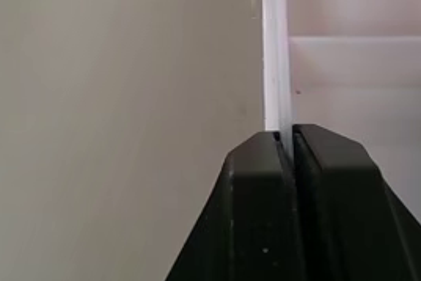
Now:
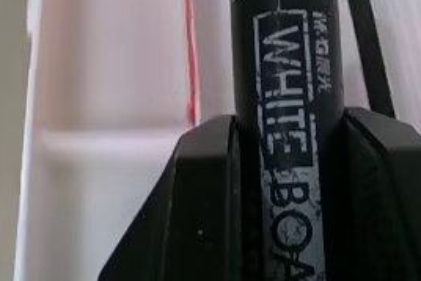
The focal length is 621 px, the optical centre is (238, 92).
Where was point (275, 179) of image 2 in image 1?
moved
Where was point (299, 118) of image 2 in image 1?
out of view
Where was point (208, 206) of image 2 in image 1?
on the gripper
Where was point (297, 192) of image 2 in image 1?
out of view
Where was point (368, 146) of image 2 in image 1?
on the gripper
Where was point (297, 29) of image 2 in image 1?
out of view
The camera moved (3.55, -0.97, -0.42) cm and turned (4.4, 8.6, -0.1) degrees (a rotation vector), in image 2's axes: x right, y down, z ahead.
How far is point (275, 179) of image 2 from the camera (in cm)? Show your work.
Match in image 1: it moved, so can't triangulate
Depth ~ 8.4 cm
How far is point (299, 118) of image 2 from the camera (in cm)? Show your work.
Match in image 1: out of view, so can't triangulate
Depth ~ 8.7 cm
